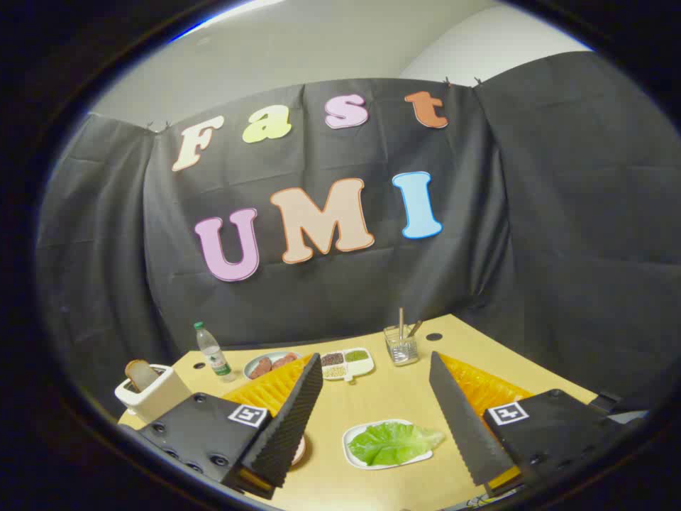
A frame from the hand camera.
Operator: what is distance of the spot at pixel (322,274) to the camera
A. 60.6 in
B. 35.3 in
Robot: B
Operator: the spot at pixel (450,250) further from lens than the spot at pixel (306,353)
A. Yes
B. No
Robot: A
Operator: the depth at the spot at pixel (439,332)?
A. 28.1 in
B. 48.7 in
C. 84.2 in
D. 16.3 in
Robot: A
